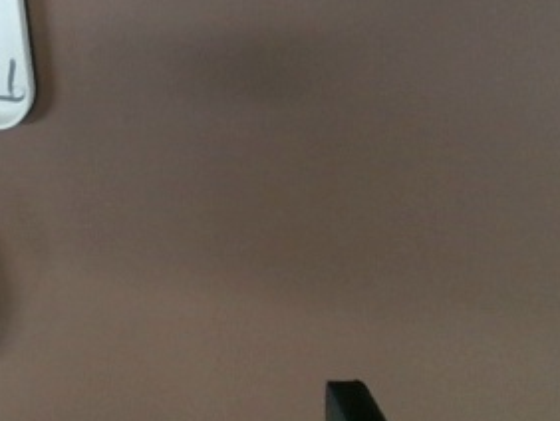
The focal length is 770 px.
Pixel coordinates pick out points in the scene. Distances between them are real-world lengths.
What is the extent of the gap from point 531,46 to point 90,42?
241 millimetres

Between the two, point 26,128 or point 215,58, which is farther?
point 26,128

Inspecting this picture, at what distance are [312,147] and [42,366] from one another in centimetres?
31.3

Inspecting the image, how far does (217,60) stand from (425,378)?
0.228 meters

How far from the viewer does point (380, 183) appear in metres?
0.437

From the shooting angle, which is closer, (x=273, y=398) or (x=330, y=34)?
(x=330, y=34)

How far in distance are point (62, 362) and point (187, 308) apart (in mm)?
138

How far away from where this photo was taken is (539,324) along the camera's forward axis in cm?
45.2

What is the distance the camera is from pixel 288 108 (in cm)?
43.0

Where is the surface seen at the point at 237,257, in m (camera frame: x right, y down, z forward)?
(-0.028, 0.029, 0.493)

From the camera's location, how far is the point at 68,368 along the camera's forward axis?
60.1 cm

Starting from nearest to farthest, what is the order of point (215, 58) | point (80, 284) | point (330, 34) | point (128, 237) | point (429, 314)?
point (330, 34)
point (215, 58)
point (429, 314)
point (128, 237)
point (80, 284)

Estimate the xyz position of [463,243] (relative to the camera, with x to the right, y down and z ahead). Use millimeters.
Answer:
(97, 16, 441)

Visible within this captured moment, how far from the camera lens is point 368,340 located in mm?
494

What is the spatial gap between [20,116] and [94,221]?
8.9 cm

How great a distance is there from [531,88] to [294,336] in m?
0.217

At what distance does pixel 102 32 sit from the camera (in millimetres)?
440

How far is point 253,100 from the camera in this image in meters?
0.434

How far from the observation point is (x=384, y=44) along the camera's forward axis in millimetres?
396

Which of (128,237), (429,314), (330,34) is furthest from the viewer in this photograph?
(128,237)

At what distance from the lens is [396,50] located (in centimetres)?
39.6

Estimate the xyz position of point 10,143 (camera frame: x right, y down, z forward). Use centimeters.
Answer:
(-18.4, -4.4, 50.5)

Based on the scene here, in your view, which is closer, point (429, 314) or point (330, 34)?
point (330, 34)
